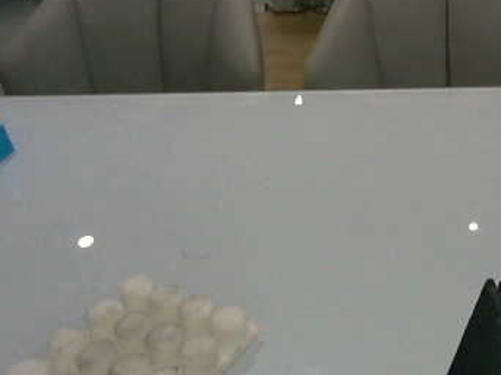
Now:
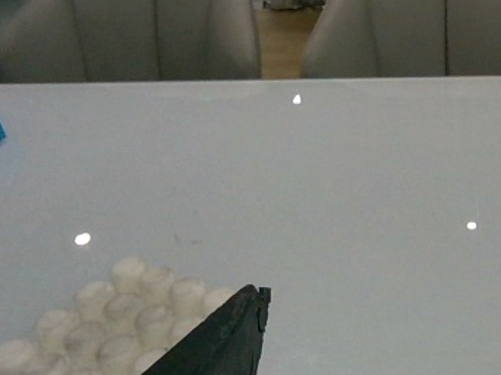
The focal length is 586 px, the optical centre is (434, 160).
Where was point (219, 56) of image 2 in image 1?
[222, 67]
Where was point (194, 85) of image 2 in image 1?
[198, 96]
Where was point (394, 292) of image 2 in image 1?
[397, 308]
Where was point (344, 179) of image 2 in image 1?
[348, 193]
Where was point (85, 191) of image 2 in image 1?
[93, 205]
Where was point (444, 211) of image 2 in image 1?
[446, 226]
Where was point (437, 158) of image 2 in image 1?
[438, 172]
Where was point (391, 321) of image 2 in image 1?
[394, 338]
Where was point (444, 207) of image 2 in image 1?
[446, 221]
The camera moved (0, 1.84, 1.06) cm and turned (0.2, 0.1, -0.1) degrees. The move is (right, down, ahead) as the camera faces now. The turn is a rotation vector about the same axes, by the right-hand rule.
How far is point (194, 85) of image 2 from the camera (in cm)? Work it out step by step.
Same point in image 1: (198, 96)
Lens distortion: small
Corrected for the turn = (198, 96) rotated by (-0.2, -0.1, 0.1) degrees = (197, 98)
Disparity in y = 98 - 85 = 13 px
Pixels from centre = 98 - 160 = -62 px
Depth = (focal length × move down - pixels from centre × move ahead) / disparity = (586 × 1.84 - (-62) × 1.06) / 13 = (1078.24 - (-65.72)) / 13 = 1143.96 / 13 = 88.0 cm
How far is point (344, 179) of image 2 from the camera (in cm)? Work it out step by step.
Same point in image 1: (348, 193)
Lens distortion: small
Corrected for the turn = (348, 193) rotated by (-0.2, -0.1, 0.1) degrees = (347, 195)
Disparity in y = 195 - 179 = 16 px
Pixels from centre = 195 - 160 = 35 px
Depth = (focal length × move down - pixels from centre × move ahead) / disparity = (586 × 1.84 - 35 × 1.06) / 16 = (1078.24 - 37.1) / 16 = 1041.14 / 16 = 65.1 cm
